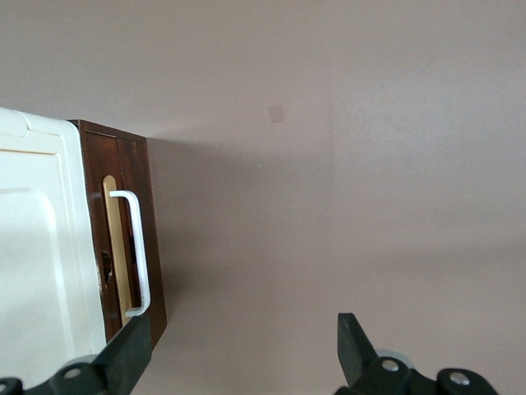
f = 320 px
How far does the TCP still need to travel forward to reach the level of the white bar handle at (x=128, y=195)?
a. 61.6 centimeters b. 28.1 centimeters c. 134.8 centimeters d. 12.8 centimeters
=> b
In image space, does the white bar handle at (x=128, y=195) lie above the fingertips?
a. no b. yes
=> b
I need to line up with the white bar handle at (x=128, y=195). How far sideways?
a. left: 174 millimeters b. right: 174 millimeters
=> a
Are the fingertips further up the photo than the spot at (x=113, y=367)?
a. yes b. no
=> a
